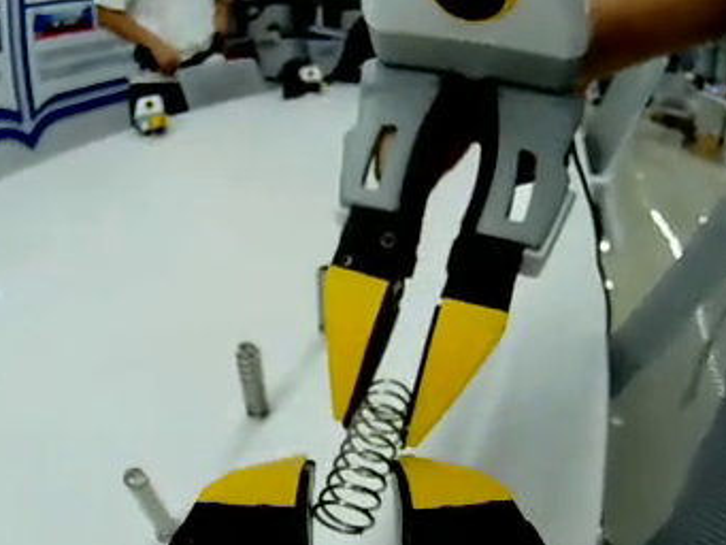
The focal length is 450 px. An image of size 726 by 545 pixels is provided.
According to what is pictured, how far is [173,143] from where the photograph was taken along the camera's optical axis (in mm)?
944

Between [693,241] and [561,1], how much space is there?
0.289 metres

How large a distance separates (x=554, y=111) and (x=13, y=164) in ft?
7.928

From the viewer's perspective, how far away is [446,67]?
14.7 cm

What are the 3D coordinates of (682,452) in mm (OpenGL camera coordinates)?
(219, -126, -234)

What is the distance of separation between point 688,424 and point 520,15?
0.947ft

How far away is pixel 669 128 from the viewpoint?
440.1cm

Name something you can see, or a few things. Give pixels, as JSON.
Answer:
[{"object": "spring", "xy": [365, 460]}]

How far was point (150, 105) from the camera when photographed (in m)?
1.042

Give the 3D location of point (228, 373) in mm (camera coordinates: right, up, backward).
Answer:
(-100, -77, -323)

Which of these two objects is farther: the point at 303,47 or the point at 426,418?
the point at 303,47

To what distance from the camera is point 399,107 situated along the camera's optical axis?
0.499 feet

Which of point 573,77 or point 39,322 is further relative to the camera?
point 39,322

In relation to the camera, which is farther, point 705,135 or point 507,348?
point 705,135

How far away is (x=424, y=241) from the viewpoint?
0.513 m

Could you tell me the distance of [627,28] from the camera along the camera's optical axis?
197mm

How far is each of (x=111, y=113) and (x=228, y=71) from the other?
117.3cm

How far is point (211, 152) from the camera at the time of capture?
2.830 ft
